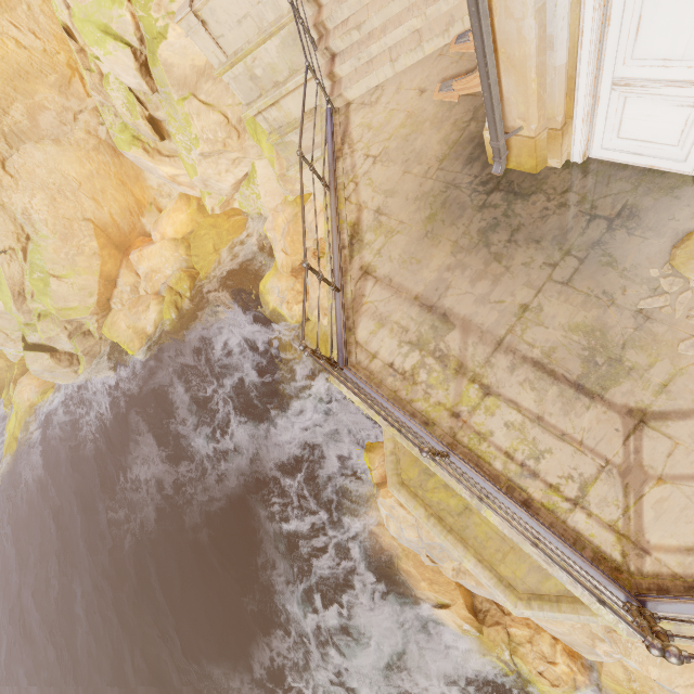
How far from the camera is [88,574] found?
19.9 m

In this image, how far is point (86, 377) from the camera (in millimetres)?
26234

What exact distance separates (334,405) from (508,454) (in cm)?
1159

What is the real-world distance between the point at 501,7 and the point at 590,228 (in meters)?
2.48

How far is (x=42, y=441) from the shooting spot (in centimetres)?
2711

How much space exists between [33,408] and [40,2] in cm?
2589

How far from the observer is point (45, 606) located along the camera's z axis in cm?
2086

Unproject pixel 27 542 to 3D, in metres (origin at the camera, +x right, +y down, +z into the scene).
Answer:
(-21.94, 13.45, 23.84)

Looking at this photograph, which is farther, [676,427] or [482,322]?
[482,322]

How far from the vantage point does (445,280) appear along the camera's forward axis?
4.90 m

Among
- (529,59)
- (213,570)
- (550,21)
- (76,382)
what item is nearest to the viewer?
(550,21)

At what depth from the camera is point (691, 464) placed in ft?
10.3

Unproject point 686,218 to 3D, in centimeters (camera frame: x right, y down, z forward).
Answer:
(367, -139, 375)

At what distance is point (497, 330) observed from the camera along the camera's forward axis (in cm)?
435

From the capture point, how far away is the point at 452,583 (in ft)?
34.1

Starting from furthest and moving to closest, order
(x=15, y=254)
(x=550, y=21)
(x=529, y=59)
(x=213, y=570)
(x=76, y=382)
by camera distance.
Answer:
1. (x=76, y=382)
2. (x=15, y=254)
3. (x=213, y=570)
4. (x=529, y=59)
5. (x=550, y=21)

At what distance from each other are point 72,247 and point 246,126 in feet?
42.2

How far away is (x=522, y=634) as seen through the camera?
9195 mm

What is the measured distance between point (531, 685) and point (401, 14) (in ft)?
52.1

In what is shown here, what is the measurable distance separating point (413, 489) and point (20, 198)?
76.9ft

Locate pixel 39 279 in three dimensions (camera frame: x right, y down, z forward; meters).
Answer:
(-17.88, -3.94, 20.19)

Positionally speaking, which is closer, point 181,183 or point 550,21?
point 550,21

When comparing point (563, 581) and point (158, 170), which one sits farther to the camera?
point (158, 170)
